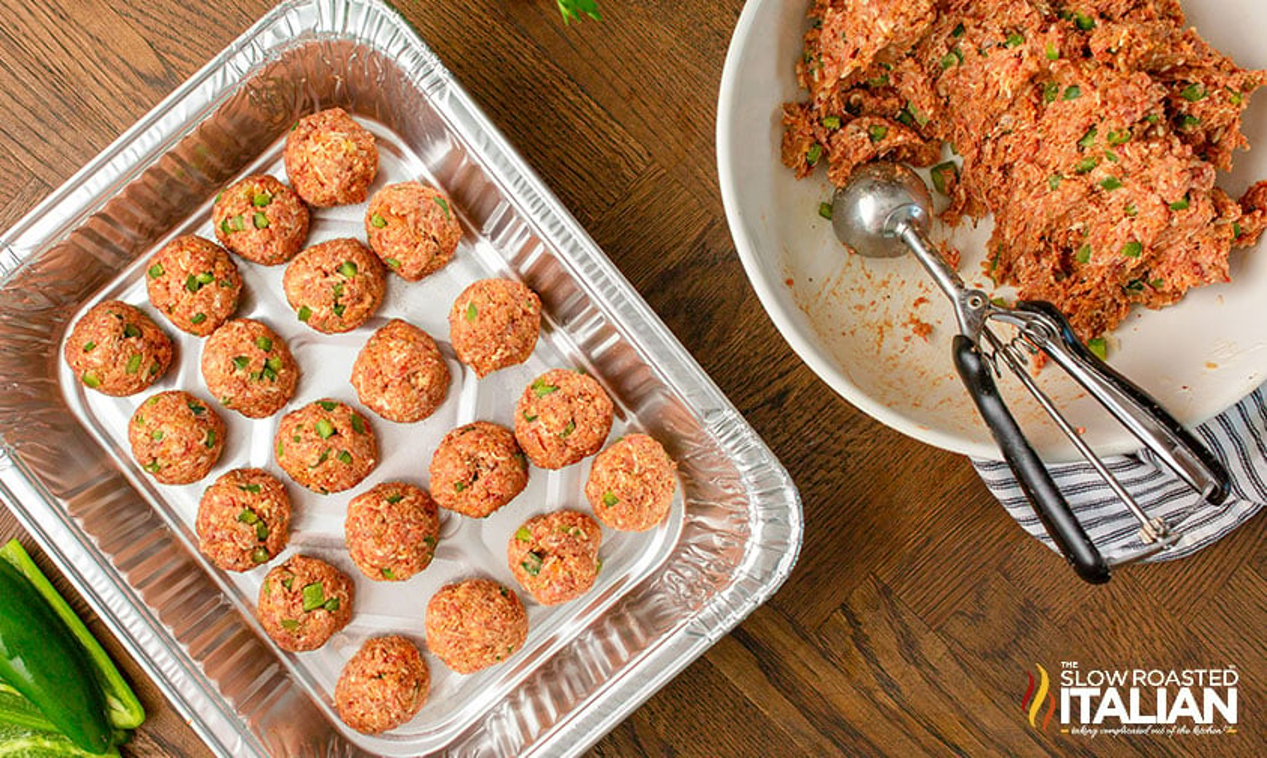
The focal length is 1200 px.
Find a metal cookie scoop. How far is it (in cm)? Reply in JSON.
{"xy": [985, 355], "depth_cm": 51.5}
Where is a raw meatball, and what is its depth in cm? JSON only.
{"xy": [117, 349], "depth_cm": 59.0}
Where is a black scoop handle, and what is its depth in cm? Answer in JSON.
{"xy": [1028, 466], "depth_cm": 48.7}
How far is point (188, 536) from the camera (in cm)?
62.7
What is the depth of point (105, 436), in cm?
62.6
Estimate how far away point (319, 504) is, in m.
0.62
